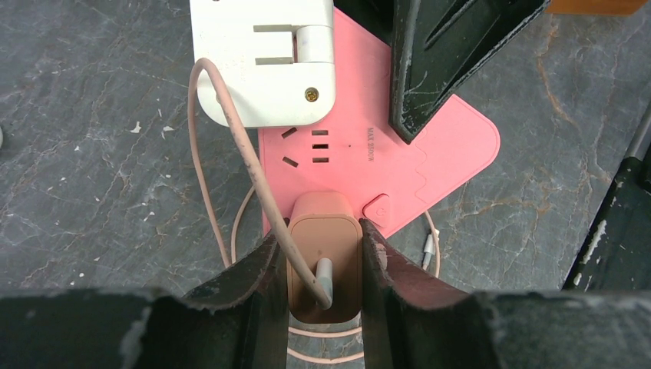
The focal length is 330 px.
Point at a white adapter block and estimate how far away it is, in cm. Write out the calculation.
Pixel: (265, 40)
Edges: (214, 63), (333, 63)
Size in pixels = 333 - 214 = 119 px
Physical size: about 4.6 cm
Distance = focal length * physical size / size in pixels = 330 * 4.6 / 119 = 12.8 cm
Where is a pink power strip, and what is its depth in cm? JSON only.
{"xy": [345, 155], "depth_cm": 15.2}
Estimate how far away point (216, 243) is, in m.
0.248
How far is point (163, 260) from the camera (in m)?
0.240
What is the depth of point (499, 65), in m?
0.329
